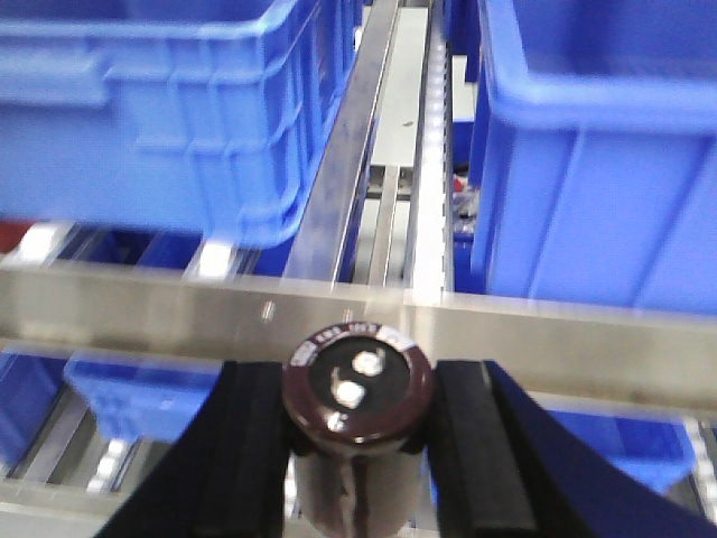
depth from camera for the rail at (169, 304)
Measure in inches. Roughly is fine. Depth: 17 in.
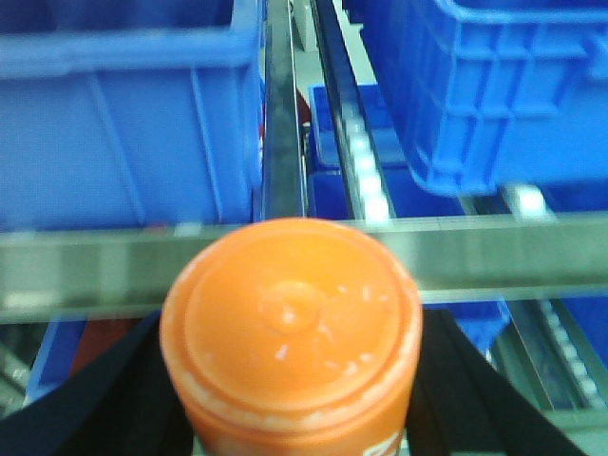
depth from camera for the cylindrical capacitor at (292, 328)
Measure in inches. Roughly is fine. Depth: 3 in.
